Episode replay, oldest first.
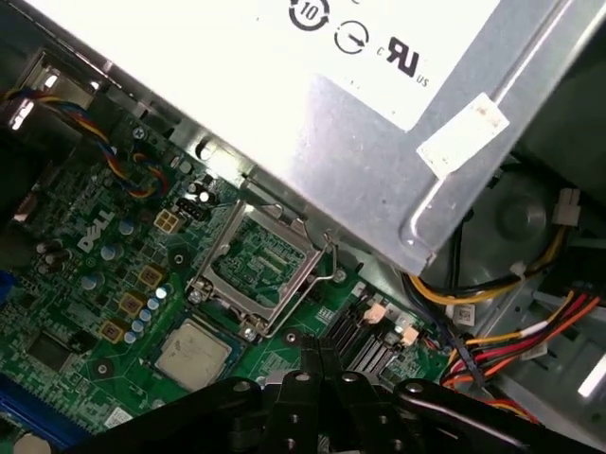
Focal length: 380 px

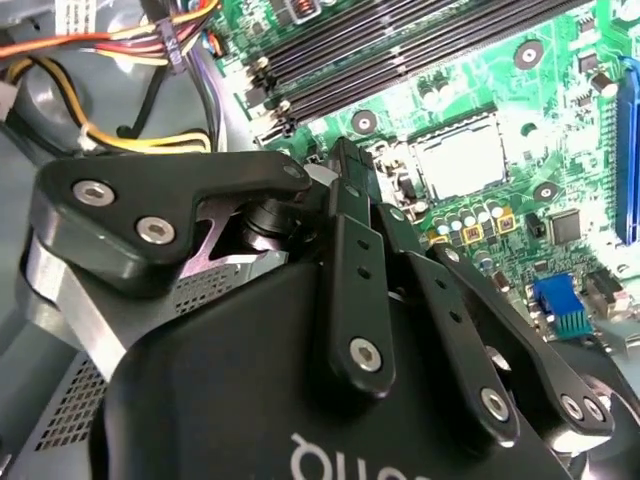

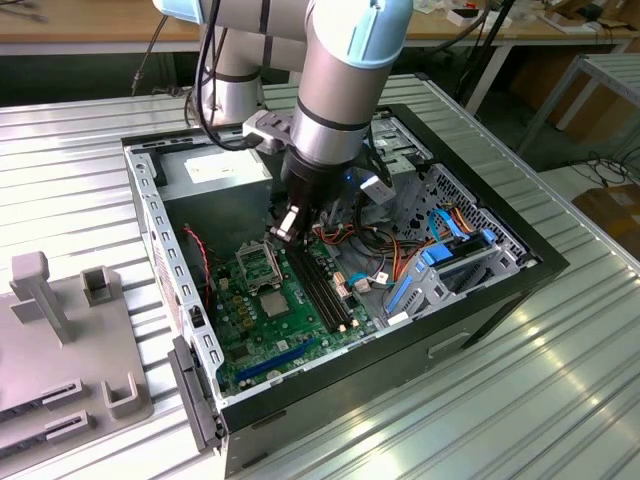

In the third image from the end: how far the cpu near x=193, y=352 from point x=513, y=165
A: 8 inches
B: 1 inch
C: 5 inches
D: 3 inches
A
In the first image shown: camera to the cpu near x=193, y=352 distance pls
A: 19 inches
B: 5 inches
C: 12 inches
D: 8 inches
D
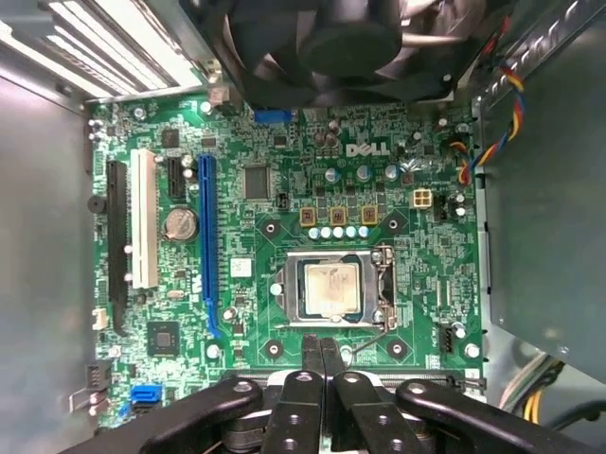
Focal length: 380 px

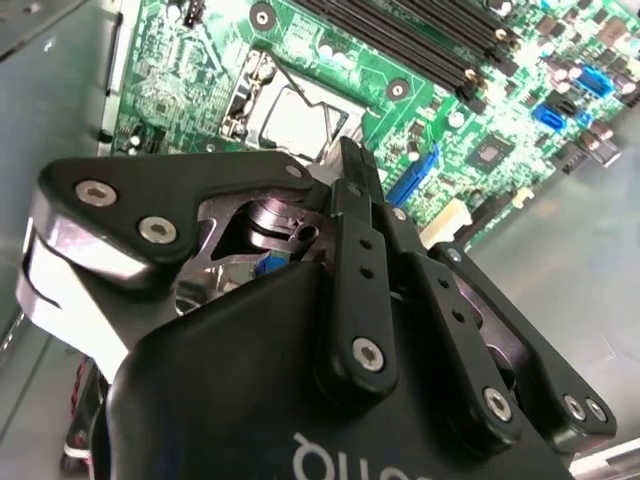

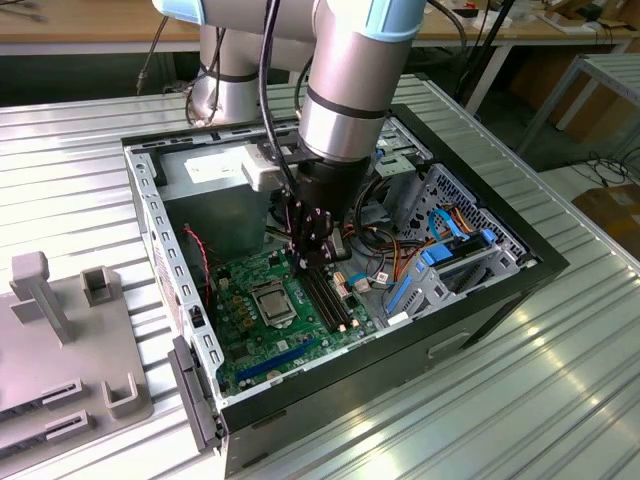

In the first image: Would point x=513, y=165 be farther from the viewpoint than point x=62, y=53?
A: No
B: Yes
B
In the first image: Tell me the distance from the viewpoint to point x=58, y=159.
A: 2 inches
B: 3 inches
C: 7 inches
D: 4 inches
C
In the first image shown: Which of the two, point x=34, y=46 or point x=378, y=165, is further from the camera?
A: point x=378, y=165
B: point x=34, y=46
B
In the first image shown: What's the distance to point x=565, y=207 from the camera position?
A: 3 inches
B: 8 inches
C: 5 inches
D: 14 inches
B
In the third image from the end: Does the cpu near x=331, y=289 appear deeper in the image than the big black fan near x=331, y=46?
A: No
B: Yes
B
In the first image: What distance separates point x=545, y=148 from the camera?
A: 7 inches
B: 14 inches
A
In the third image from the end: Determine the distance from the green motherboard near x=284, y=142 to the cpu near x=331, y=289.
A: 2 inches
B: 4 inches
B
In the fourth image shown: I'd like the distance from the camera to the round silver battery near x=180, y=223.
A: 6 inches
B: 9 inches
B
